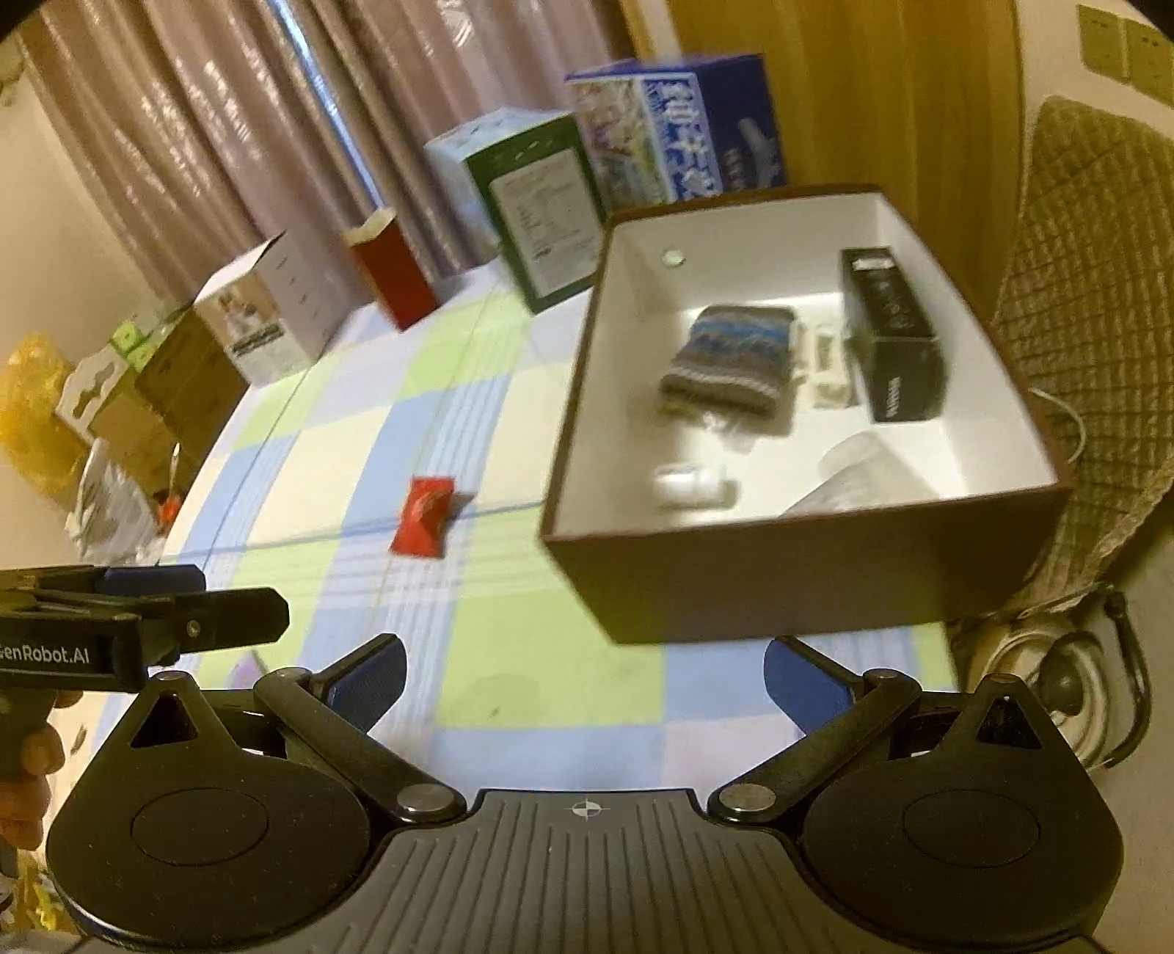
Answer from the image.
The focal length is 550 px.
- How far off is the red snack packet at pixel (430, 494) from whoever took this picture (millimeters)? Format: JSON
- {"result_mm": 417}
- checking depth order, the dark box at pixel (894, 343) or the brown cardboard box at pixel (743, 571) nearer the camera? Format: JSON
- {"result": "brown cardboard box"}
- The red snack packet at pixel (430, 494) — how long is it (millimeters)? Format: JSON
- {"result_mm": 63}
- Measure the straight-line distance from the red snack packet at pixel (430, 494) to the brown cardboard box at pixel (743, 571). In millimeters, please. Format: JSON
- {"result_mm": 265}
